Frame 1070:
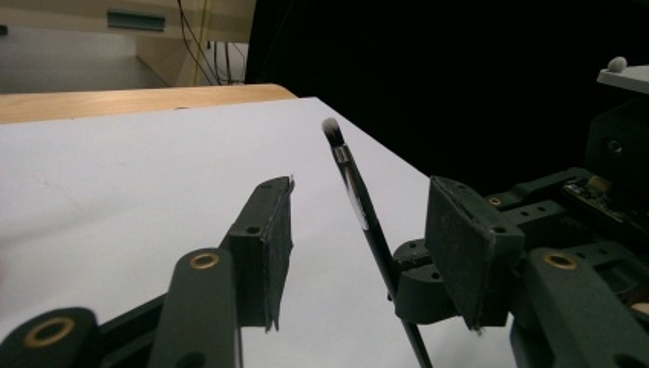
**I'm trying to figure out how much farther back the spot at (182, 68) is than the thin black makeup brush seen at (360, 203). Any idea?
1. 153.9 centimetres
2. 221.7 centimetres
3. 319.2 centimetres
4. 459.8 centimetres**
1.

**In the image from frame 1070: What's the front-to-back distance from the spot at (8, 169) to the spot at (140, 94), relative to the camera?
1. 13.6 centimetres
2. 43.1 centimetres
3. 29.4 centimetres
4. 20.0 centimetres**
4.

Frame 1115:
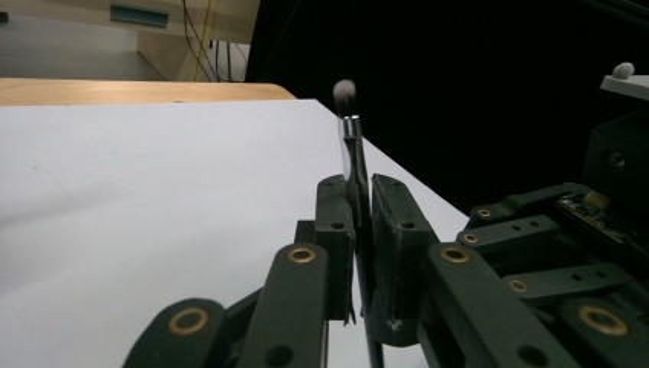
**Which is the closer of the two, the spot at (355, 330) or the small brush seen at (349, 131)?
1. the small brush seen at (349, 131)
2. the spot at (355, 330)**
1.

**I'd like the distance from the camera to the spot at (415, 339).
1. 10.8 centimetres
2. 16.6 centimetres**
1.

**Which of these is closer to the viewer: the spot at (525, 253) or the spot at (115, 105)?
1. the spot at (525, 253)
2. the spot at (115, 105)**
1.

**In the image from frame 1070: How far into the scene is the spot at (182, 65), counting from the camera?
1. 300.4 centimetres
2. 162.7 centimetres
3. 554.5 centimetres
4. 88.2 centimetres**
2.

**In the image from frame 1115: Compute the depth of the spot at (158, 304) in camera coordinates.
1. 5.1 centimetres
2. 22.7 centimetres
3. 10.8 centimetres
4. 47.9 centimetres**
2.

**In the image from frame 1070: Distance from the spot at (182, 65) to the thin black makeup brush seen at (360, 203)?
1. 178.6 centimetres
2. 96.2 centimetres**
1.

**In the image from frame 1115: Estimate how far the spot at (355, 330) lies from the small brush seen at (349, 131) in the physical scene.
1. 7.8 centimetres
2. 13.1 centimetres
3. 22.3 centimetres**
3.

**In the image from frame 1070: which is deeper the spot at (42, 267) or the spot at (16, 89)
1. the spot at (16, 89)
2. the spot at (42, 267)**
1.

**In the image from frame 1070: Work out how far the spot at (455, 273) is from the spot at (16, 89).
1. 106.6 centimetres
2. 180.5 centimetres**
2.

